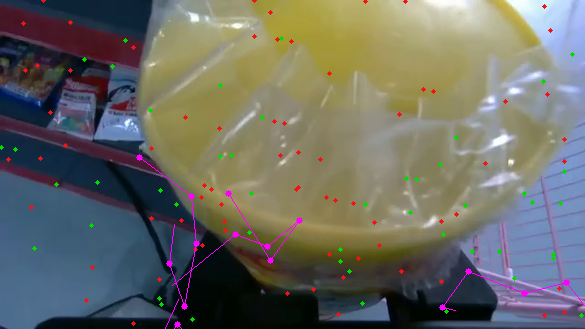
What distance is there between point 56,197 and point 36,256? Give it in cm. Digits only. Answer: 22.5
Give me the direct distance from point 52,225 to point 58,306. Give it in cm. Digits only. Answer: 30.8
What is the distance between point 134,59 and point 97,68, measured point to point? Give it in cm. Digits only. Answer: 60.9
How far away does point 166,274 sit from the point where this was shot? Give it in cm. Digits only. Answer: 109.7
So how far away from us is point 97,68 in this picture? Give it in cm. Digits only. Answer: 85.2
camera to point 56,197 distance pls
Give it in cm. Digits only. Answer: 121.0
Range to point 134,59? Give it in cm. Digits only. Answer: 37.7
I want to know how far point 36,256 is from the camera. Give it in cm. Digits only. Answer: 113.3
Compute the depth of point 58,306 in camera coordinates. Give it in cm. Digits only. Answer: 106.3
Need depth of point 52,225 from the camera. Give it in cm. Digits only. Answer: 117.4
